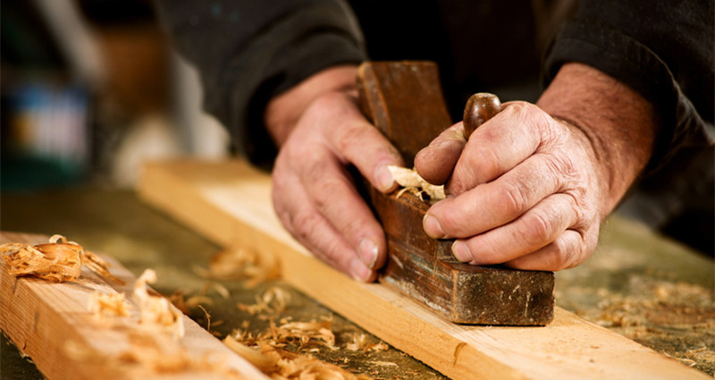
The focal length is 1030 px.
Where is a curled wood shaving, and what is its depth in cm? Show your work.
Pixel: (242, 266)
Opposite edges: (197, 268), (279, 266)
Apparent span = √((279 − 197)² + (268 − 266)²) = 82 px
Real span ≈ 6.6 cm
Distance = focal length × real span ÷ apparent span = 1030 × 6.6 ÷ 82 = 82.9 cm
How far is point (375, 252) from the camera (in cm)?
68.1
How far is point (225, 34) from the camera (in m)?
0.87
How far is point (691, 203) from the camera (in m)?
1.05
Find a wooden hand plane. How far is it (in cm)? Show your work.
Pixel: (404, 214)
Opposite edges: (370, 63), (486, 323)
Apparent span = √((486 − 370)² + (323 − 63)²) = 285 px
Real span ≈ 18.1 cm
Distance = focal length × real span ÷ apparent span = 1030 × 18.1 ÷ 285 = 65.4 cm
